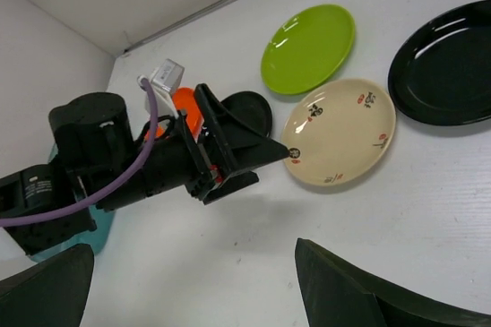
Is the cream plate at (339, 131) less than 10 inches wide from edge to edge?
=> Yes
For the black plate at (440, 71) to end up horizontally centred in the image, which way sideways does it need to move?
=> Left
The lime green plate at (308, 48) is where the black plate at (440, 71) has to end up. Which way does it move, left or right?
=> Left
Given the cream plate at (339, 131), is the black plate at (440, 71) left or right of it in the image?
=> Right
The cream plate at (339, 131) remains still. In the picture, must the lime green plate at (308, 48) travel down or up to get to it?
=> Down
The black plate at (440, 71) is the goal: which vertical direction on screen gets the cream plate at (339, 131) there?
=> Up
